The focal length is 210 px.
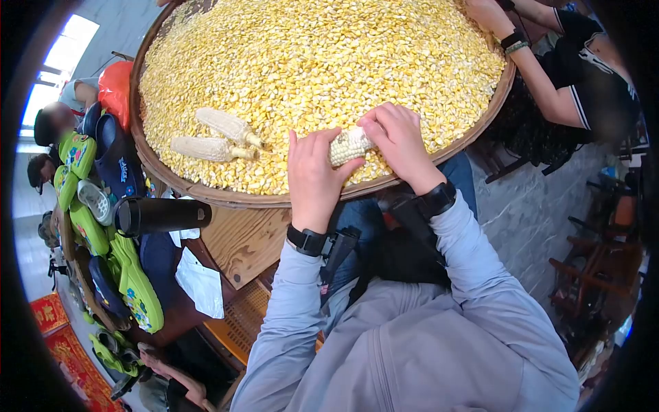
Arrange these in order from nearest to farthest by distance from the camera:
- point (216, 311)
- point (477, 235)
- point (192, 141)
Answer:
point (477, 235)
point (192, 141)
point (216, 311)

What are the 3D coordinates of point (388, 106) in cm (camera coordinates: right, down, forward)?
(7.9, -14.3, 28.2)

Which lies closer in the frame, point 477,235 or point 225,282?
point 477,235

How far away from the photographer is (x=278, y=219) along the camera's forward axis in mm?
428

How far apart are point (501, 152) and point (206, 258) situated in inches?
50.01

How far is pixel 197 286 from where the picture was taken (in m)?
0.458

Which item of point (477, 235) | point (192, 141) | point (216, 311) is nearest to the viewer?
point (477, 235)

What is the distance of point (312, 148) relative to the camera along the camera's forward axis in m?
0.281

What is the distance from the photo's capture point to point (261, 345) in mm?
264

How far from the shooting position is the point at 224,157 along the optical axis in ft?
1.144

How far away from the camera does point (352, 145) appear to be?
0.994 ft

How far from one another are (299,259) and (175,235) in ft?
1.302

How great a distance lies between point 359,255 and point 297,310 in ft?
0.556

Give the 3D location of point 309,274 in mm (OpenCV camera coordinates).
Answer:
(-37, 106, 296)

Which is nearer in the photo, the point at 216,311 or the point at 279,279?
the point at 279,279

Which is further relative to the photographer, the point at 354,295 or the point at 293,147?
the point at 354,295

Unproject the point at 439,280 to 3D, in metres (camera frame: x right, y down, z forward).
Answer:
(0.206, 0.152, 0.356)

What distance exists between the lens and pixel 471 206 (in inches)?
18.61

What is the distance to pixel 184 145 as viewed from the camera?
34.0 cm

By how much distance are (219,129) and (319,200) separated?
24.9 cm

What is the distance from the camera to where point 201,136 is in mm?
377

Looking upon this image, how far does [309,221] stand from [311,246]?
0.115 ft

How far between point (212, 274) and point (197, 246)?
0.285ft
